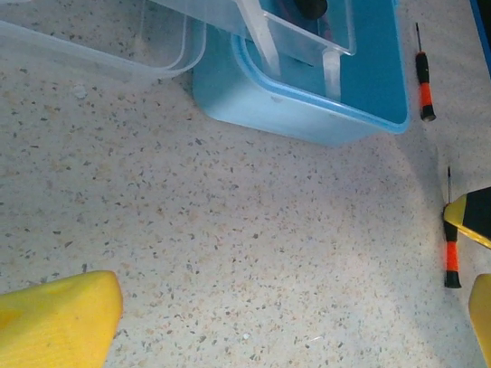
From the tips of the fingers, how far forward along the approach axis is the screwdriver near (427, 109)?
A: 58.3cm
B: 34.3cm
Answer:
B
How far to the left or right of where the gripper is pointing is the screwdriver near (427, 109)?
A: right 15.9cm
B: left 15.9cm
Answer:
A
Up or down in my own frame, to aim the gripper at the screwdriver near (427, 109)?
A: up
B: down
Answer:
B
